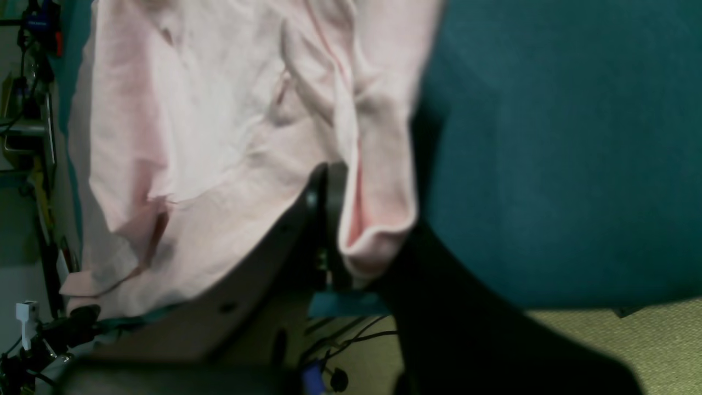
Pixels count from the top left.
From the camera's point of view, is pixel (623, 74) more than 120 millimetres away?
No.
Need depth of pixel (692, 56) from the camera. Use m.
Pixel (692, 56) sits about 0.063 metres away.
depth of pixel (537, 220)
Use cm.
Somewhere near 8.7 centimetres.
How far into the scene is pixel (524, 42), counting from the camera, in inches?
About 3.4 inches from the camera.
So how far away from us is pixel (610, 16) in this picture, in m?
Roughly 0.073 metres from the viewpoint.
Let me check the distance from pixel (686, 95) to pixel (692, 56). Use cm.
The distance is about 0.8 centimetres.
